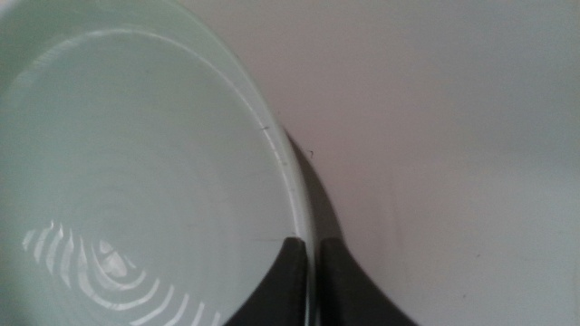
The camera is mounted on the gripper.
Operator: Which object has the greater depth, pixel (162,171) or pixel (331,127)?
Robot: pixel (162,171)
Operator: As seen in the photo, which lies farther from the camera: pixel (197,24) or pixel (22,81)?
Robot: pixel (22,81)
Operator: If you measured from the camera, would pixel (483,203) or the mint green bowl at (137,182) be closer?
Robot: pixel (483,203)
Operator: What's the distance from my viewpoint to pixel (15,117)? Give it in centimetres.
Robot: approximately 20.4 cm
